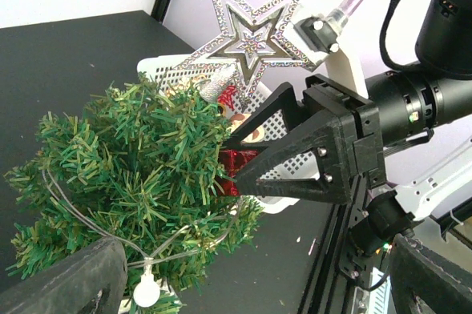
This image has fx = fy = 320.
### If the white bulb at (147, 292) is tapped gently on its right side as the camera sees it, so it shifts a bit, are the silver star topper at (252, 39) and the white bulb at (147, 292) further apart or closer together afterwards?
further apart

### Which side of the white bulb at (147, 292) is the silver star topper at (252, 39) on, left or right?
right

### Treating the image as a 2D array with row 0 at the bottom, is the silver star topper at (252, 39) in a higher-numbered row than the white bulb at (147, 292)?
yes

